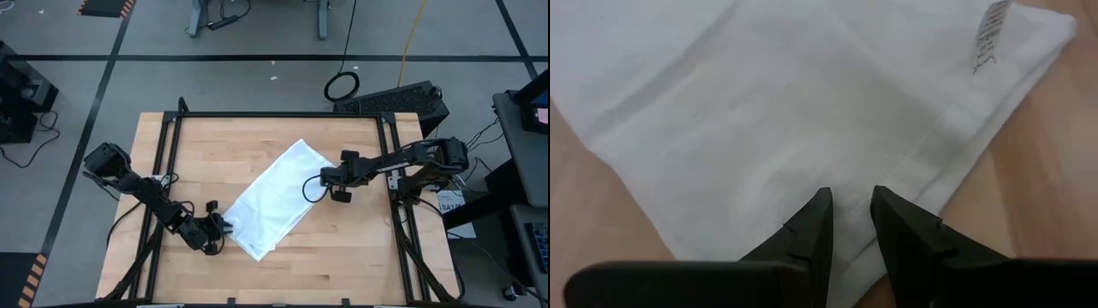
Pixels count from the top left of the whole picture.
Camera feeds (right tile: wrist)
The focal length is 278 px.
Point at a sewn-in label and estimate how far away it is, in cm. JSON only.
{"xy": [991, 34], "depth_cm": 13.2}
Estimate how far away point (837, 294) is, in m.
0.101
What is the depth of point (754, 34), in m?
0.136
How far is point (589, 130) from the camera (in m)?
0.120
